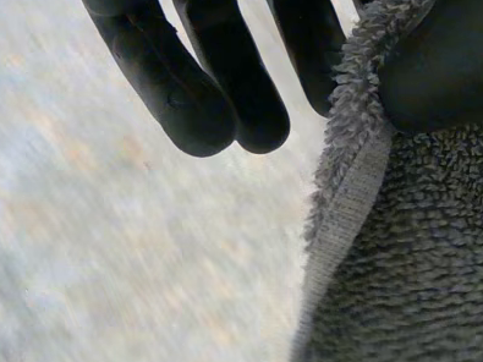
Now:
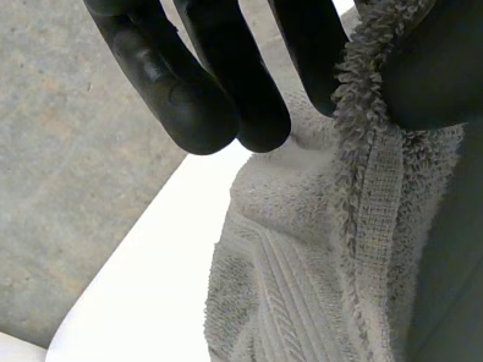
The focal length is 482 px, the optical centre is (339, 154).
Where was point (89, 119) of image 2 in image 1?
[249, 331]
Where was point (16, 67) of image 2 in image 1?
[203, 274]
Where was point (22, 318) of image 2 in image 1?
out of view
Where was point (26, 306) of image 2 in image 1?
out of view
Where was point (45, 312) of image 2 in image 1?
out of view
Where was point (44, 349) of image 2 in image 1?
out of view
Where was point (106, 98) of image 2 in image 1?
[269, 314]
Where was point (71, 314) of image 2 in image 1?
out of view
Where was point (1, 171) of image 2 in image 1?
out of view
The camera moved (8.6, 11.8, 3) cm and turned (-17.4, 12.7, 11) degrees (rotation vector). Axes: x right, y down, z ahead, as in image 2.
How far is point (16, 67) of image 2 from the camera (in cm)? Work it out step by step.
Match in image 1: (203, 274)
Lens distortion: small
Without the rotation = (203, 274) rotated by (17.4, -12.7, -11) degrees = (99, 165)
Parallax in y = 165 - 67 = 98 px
Pixels from centre = 165 - 154 = 11 px
Depth = (focal length · move down - pixels from centre · move ahead) / parallax = (482 · 11.8 - 11 · 3) / 98 = (5687.6 - 33) / 98 = 5654.6 / 98 = 57.7 cm
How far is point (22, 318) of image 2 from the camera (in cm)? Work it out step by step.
Match in image 1: out of view, so can't triangulate
Depth by eye ≈ 62.4 cm
